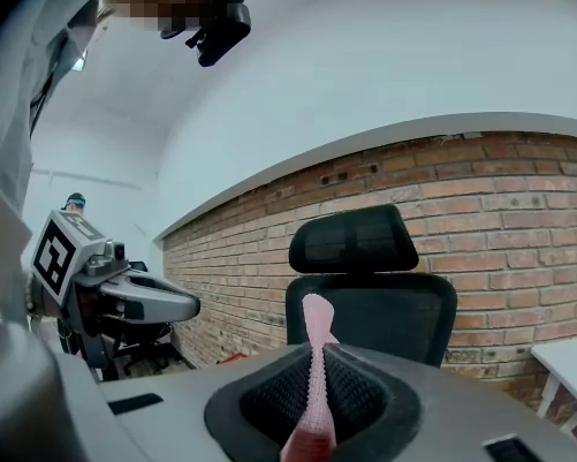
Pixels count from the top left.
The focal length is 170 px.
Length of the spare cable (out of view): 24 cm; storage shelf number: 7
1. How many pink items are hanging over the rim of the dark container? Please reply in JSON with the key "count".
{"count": 1}
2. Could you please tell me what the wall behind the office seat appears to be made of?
The lower part of the wall appears to be made of bricks.
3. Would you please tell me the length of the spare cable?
The spare cable is 24 cm long.
4. From this vantage point, how far off is the point at x=321, y=241?
50.7 cm.
5. How far is the pink cloth at pixel x=314, y=402 from where the picture was taken?
7.7 cm.
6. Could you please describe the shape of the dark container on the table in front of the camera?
It is a roughly rounded, open-topped shape with a thick rim.
7. Is it the chair at pixel x=371, y=288 or the point at x=160, y=266 that's farther from the camera?
The point at x=160, y=266.
